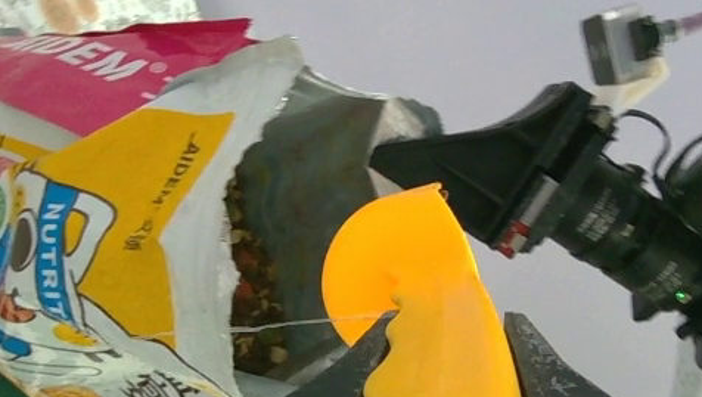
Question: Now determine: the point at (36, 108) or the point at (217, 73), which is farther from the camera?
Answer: That's the point at (36, 108).

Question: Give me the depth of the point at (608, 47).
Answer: Somewhere near 13.4 in.

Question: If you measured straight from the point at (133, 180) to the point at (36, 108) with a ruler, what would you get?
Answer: About 4.1 in, straight-line.

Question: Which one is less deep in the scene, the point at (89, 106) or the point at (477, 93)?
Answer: the point at (89, 106)

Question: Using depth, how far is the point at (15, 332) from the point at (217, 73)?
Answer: Straight line: 5.5 in.

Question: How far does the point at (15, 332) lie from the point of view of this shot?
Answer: 11.5 in.

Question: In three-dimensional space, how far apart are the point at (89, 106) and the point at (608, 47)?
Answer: It's about 10.6 in.

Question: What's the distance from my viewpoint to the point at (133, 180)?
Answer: 10.5 in or so.

